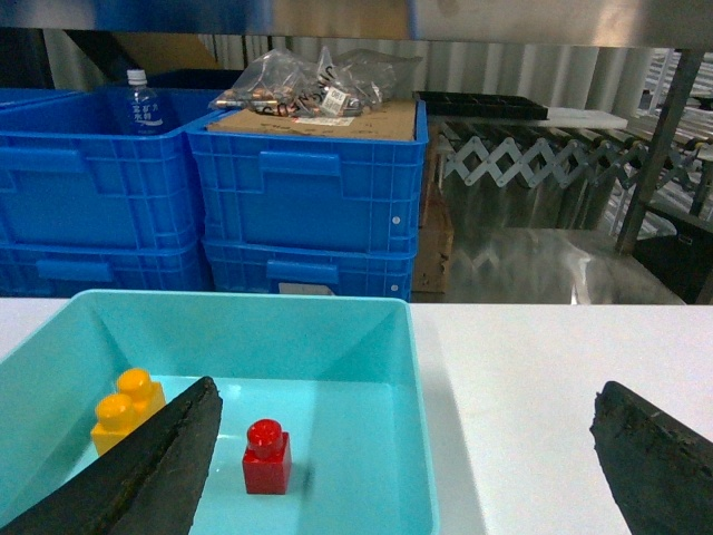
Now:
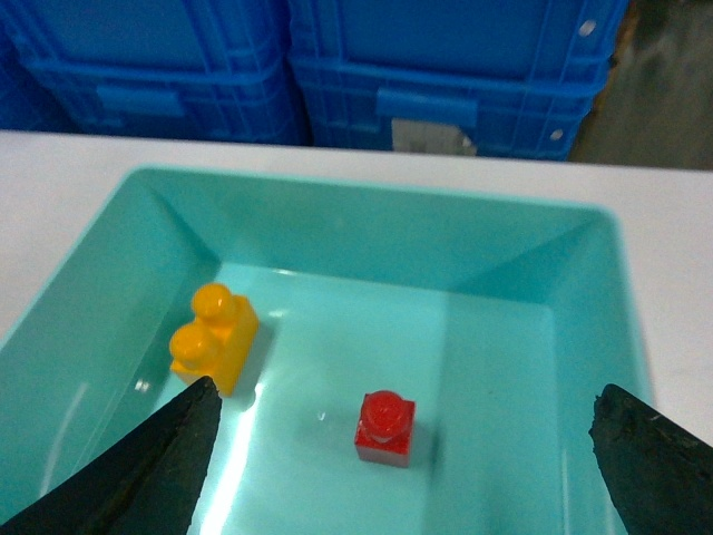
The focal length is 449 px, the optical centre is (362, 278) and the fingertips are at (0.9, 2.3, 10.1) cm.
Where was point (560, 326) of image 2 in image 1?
[395, 394]
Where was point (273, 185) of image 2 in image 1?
[186, 299]
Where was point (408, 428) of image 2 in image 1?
[282, 446]
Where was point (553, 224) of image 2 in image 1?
[372, 314]
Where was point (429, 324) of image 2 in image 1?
[303, 400]
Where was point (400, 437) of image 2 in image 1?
[276, 452]
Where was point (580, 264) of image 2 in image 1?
[396, 345]
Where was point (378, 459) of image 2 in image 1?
[261, 490]
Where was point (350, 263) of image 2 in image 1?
[240, 362]
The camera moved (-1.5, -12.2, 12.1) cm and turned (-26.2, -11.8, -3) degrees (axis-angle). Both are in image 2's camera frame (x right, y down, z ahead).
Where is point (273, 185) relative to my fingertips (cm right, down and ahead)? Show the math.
Match in image 1: (186, 299)
Lens distortion: small
With the camera's turn undone = (186, 299) rotated by (26.2, 11.8, 3) degrees = (281, 80)
Disparity in y = 80 - 185 = -105 px
Pixels from centre = 80 - 278 = -198 px
Depth = (focal length × move down - pixels from centre × move ahead) / disparity = (449 × (-12.2) - (-198) × 12.1) / (-105) = (-5477.8 - (-2395.8)) / (-105) = -3082 / (-105) = 29.4 cm
Right of the camera = (x - centre x) × depth / focal length = (273 - 362) × 29.4 / 449 = -5.8 cm
Down from the camera = (y - centre y) × depth / focal length = (185 - 278) × 29.4 / 449 = -6.1 cm
From the fingertips = (right, down, depth) - fingertips = (-5.8, -6.1, 29.4) - (0.9, 2.3, 10.1) = (-6.7, -8.4, 19.3) cm
If I closed now, would that point be between the fingertips? no
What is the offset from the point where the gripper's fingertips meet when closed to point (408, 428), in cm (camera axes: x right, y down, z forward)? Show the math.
Match in image 1: (282, 446)
Lens distortion: small
With the camera's turn undone = (282, 446) rotated by (26.2, 11.8, 3) degrees = (376, 230)
Disparity in y = 230 - 428 = -198 px
Pixels from centre = 230 - 278 = -48 px
Depth = (focal length × move down - pixels from centre × move ahead) / disparity = (449 × (-12.2) - (-48) × 12.1) / (-198) = (-5477.8 - (-580.8)) / (-198) = -4897 / (-198) = 24.7 cm
Right of the camera = (x - centre x) × depth / focal length = (408 - 362) × 24.7 / 449 = 2.5 cm
Down from the camera = (y - centre y) × depth / focal length = (428 - 278) × 24.7 / 449 = 8.3 cm
From the fingertips = (right, down, depth) - fingertips = (2.5, 8.3, 24.7) - (0.9, 2.3, 10.1) = (1.6, 6.0, 14.6) cm
If I closed now, would that point be between the fingertips? no
